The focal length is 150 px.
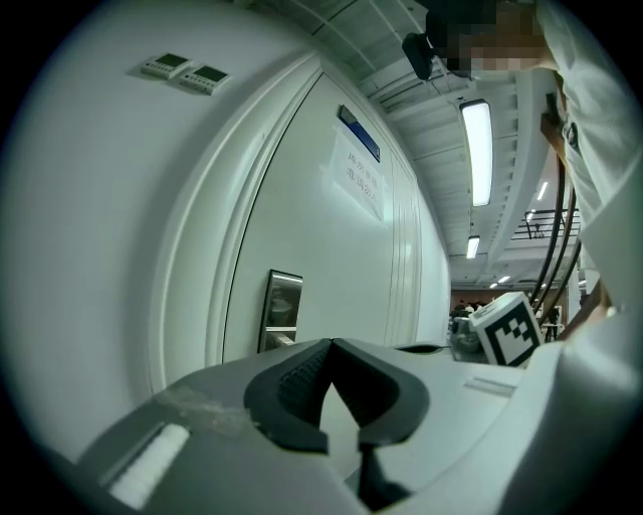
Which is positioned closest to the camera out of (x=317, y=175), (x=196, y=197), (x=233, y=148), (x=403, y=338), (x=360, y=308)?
(x=196, y=197)

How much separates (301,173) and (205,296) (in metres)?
0.312

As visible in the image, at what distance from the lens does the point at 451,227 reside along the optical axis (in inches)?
83.48

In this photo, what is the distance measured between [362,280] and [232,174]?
1.373ft

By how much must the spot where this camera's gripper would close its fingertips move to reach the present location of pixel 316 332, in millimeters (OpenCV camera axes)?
(-24, 116, 219)

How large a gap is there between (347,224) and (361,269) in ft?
0.463

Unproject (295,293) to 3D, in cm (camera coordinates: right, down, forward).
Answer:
(-5.5, 6.7, 28.9)

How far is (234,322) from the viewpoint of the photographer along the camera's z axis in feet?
0.710

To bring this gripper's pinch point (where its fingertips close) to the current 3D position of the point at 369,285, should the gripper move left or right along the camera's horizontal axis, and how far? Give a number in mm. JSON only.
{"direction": "right", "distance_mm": 141}

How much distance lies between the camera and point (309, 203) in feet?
1.100

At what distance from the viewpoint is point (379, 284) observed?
0.531 meters

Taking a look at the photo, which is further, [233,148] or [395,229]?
[395,229]

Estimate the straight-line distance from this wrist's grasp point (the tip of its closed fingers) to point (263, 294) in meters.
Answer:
0.185

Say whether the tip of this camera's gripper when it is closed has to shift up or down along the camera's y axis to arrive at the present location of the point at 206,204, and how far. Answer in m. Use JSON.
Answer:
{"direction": "up", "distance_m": 0.131}

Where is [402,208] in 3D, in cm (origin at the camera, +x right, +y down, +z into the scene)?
(43.0, -27.6, 75.8)

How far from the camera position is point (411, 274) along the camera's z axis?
0.790 metres

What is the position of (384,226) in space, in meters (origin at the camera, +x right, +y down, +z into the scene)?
(0.244, -0.130, 0.583)

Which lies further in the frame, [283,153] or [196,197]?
[283,153]

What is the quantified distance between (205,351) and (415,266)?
998 millimetres

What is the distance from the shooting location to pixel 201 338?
6.71 inches

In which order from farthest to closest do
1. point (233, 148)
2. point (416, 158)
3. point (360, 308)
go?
point (416, 158)
point (360, 308)
point (233, 148)

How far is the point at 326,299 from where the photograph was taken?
35.4 cm

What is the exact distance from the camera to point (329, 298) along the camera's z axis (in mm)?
360

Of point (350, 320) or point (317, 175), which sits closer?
point (317, 175)

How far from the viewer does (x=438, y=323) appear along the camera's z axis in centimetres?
175.6

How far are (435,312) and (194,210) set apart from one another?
7.004 feet

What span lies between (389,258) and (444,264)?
2.531 meters
